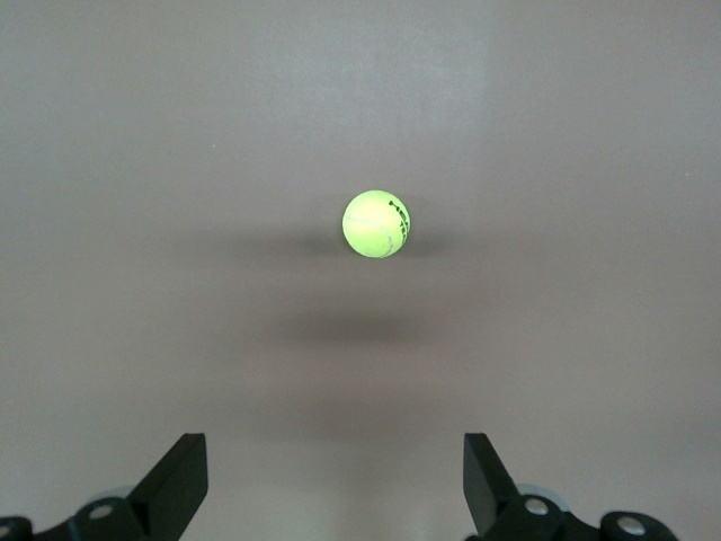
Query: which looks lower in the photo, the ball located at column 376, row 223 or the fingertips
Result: the fingertips
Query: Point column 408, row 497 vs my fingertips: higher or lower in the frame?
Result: lower
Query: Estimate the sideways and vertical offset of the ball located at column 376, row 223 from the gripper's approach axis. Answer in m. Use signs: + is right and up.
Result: (0.022, 0.089)
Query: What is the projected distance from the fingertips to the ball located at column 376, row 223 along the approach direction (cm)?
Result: 25.1
